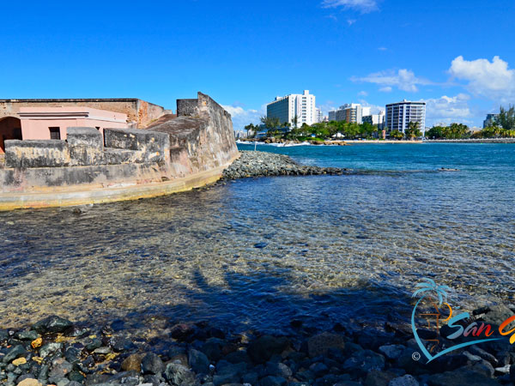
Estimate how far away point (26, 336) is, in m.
3.88
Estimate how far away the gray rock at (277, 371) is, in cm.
325.1
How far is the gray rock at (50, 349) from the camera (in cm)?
367.0
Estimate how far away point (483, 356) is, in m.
3.38
